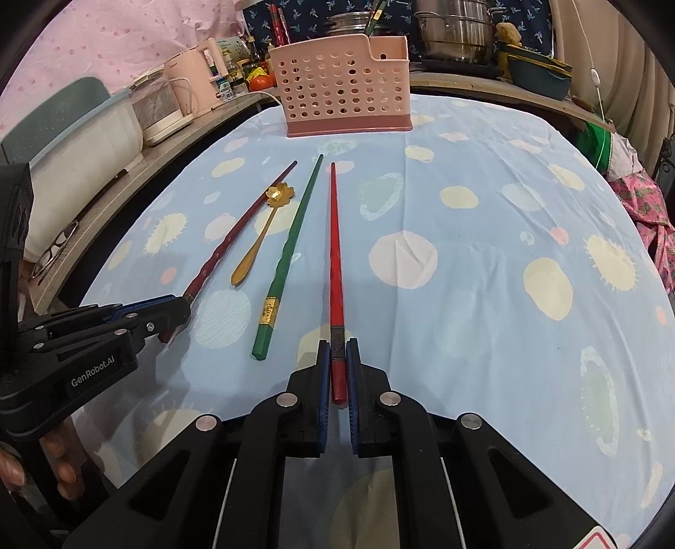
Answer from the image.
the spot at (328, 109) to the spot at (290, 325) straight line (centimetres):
30.3
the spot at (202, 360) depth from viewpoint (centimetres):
14.5
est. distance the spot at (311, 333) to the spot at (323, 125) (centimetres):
30.8
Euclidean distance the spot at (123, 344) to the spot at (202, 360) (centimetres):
6.6
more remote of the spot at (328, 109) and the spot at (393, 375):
spot at (328, 109)
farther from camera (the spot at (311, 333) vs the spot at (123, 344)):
spot at (311, 333)
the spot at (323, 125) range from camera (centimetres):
32.2
